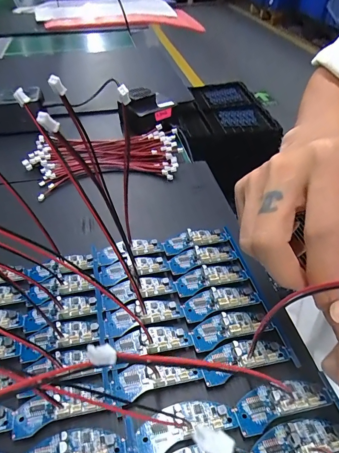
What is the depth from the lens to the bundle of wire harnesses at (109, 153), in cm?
41.7
